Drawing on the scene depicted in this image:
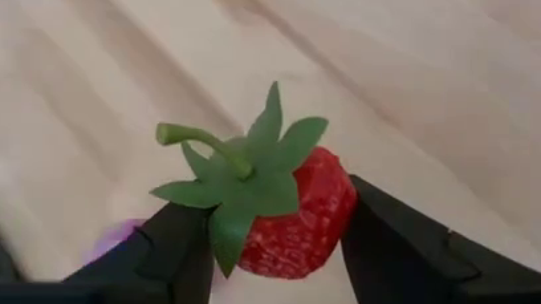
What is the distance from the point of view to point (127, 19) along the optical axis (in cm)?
20.4

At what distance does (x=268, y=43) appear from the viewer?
17.7 centimetres

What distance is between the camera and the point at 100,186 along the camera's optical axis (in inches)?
9.14

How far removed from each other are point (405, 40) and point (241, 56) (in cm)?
6.6

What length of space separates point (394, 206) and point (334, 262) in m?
0.102

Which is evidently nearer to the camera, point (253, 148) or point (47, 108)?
point (253, 148)

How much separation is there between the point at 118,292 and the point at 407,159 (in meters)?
0.140

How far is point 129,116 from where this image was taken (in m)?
0.215

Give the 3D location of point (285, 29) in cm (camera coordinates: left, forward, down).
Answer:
(-0.6, 17.4, -5.0)

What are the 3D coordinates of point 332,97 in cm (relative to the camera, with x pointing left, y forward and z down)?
(-2.4, 17.2, -2.2)

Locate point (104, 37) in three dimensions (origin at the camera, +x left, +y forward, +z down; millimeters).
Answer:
(86, 212, -59)

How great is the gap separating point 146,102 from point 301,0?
9.2 cm

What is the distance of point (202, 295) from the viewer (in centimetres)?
8.4

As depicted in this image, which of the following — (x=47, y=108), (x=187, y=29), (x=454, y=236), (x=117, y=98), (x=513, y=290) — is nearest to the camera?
(x=513, y=290)

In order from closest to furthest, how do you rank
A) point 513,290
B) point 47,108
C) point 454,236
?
1. point 513,290
2. point 454,236
3. point 47,108

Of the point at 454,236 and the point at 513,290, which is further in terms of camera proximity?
the point at 454,236

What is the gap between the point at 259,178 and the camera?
3.46 inches

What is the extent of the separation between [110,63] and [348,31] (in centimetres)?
12.2

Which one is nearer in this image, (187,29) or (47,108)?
(187,29)

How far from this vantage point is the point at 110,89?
21.7cm

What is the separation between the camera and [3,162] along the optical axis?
10.38 inches

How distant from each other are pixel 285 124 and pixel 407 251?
0.113m

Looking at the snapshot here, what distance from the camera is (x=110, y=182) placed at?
0.228 meters
